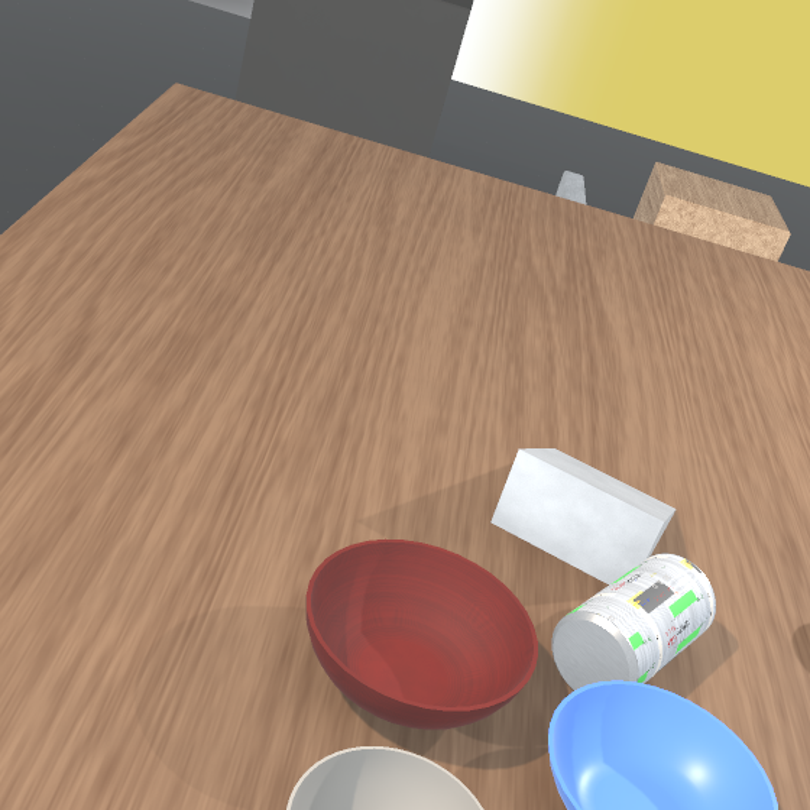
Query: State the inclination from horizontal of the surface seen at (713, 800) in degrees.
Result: 42
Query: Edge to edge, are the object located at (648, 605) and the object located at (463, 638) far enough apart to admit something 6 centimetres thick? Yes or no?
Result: No.
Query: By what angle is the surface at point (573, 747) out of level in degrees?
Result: 46
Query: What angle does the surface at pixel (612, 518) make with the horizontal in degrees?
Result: 90
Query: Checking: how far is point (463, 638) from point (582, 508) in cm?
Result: 16
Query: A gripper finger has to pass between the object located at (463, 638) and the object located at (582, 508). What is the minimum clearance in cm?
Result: 13
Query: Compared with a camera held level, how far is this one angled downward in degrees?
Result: 30
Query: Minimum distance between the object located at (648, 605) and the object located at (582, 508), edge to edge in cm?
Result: 1
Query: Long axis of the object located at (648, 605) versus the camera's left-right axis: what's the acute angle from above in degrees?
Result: 48
